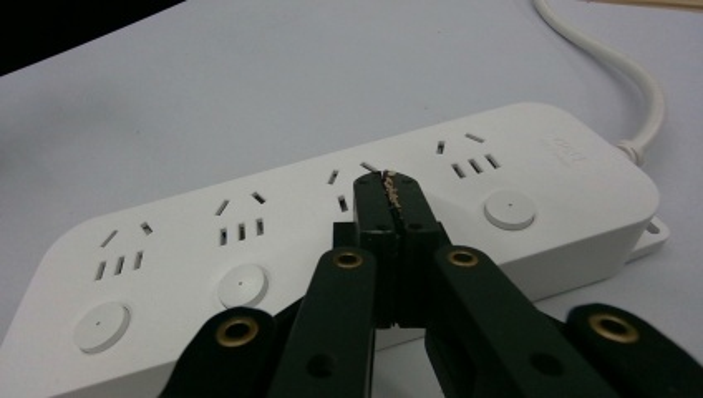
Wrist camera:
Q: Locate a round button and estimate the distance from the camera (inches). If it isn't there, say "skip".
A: (508, 208), 4.3 inches
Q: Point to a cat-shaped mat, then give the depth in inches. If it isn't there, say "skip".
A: skip
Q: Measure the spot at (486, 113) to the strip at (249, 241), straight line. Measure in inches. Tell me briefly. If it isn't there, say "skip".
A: Estimated: 4.1 inches.
